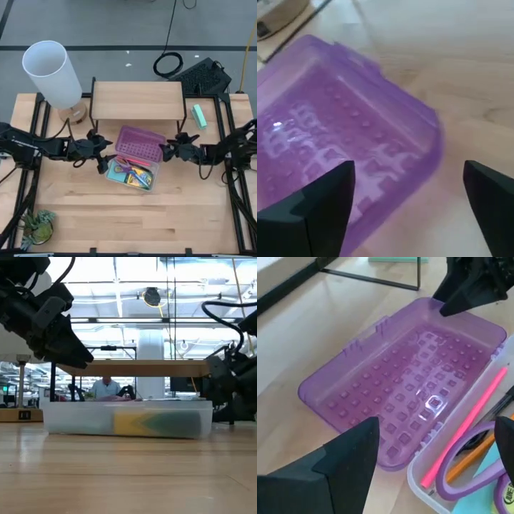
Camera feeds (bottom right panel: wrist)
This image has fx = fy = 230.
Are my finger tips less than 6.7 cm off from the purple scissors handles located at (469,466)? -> No.
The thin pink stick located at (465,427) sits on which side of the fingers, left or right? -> right
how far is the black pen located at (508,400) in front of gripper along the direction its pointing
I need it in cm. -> 13.2
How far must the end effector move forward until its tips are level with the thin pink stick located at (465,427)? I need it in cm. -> 10.3
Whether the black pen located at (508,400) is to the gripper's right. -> Yes.
